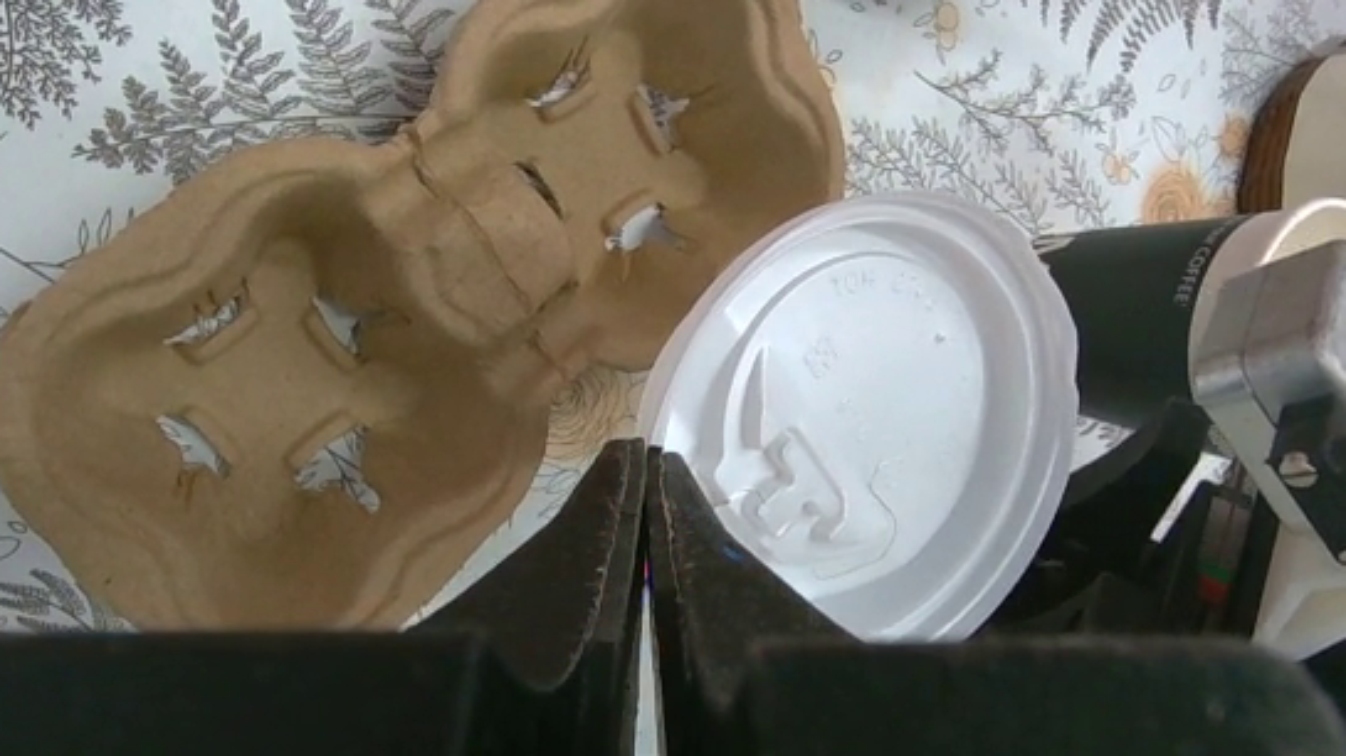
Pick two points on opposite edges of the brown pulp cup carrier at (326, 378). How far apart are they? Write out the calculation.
Actual size ≈ 21.1 cm
Edges: (68, 562), (804, 39)
Apparent size = √((804 - 68)² + (562 - 39)²) = 903 px
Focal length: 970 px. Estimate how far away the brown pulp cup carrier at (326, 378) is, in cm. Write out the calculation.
Distance from the camera = focal length · actual size / apparent size = 970 · 21.1 / 903 = 22.7 cm
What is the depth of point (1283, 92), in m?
0.432
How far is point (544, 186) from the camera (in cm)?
27.1
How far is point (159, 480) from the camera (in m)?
0.208
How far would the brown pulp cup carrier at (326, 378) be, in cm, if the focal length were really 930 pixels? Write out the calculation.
Distance from the camera = focal length · actual size / apparent size = 930 · 21.1 / 903 = 21.7 cm
